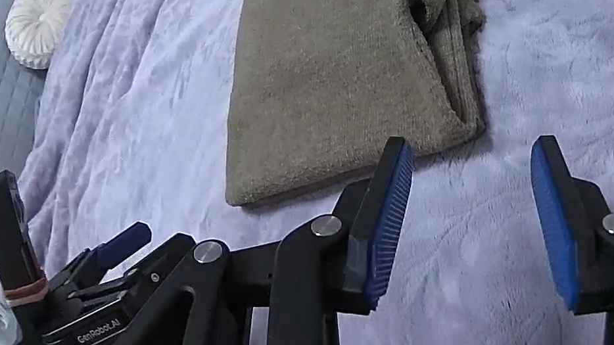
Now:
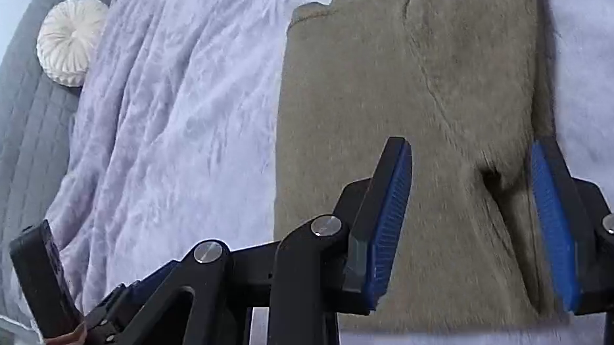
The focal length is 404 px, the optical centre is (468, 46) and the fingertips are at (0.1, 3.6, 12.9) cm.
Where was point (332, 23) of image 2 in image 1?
out of view
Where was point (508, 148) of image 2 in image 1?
out of view
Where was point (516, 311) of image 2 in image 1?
[439, 122]
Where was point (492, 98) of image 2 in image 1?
out of view
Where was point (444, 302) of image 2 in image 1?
[376, 129]
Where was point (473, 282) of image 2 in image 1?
[402, 107]
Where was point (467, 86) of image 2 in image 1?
out of view
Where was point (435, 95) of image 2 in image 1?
out of view
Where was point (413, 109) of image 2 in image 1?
out of view
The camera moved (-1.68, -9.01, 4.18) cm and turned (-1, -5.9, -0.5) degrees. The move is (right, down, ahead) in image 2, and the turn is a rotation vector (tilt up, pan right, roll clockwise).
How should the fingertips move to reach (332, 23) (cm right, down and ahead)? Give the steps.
Match in image 1: out of view, so can't triangulate
Estimated depth ≈ 34.5 cm
Right of the camera ≈ -12.0 cm
Down from the camera ≈ -2.0 cm
Offset = (right, down, depth) - fingertips = (-12.0, -2.0, 34.5) - (0.1, 3.6, 12.9) = (-12.1, -5.6, 21.6) cm
Between the fingers? no
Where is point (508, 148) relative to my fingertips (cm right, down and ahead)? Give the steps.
Match in image 1: out of view, so can't triangulate
Estimated depth ≈ 21.4 cm
Right of the camera ≈ 2.2 cm
Down from the camera ≈ 5.6 cm
Offset = (right, down, depth) - fingertips = (2.2, 5.6, 21.4) - (0.1, 3.6, 12.9) = (2.1, 2.0, 8.5) cm
Between the fingers? no
